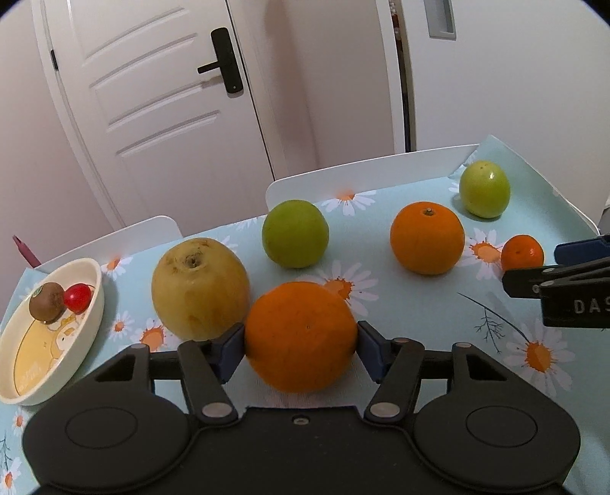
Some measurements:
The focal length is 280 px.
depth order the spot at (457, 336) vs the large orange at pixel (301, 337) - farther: The spot at (457, 336)
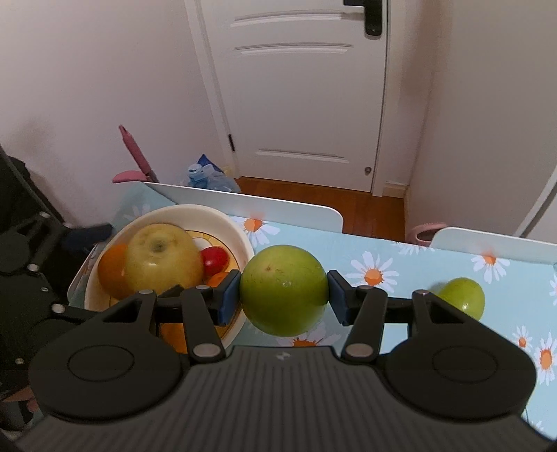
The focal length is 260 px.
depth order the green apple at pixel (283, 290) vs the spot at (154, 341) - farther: The green apple at pixel (283, 290)
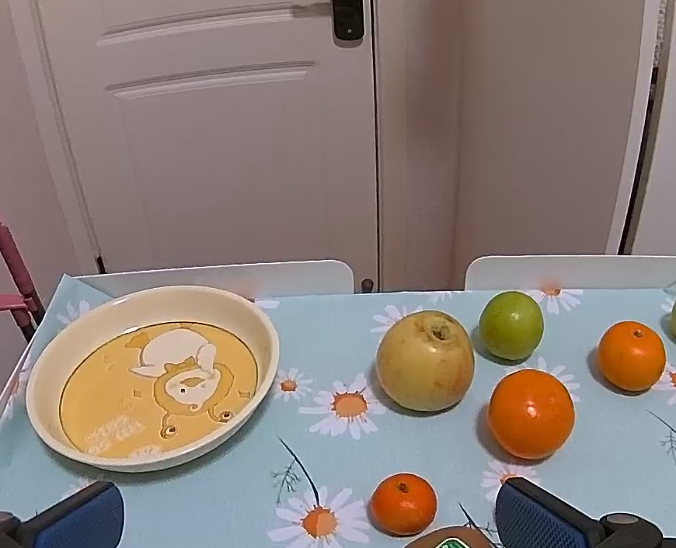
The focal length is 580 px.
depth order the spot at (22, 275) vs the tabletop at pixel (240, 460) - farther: The spot at (22, 275)
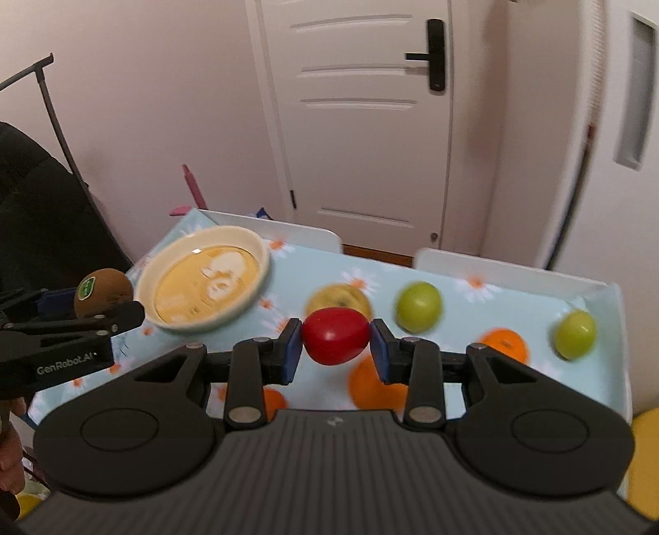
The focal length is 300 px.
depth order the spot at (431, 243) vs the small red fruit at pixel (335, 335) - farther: The spot at (431, 243)
